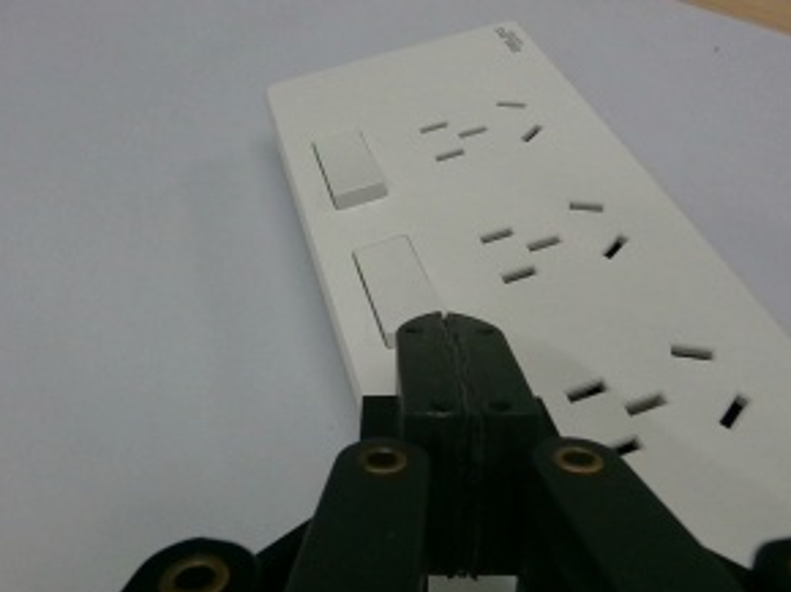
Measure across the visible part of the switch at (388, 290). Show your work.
Actual size ≈ 1.4 cm
Opposite edges: (369, 299), (424, 275)
Size in pixels = √((424 − 369)² + (299 − 275)²) = 60 px
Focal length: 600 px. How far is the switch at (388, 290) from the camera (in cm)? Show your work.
Depth = focal length × actual size / size in pixels = 600 × 1.4 / 60 = 14.0 cm
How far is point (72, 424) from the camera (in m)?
0.15
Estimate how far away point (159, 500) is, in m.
0.14
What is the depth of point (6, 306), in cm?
17.7
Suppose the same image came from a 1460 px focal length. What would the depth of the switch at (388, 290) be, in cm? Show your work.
Depth = focal length × actual size / size in pixels = 1460 × 1.4 / 60 = 34.1 cm
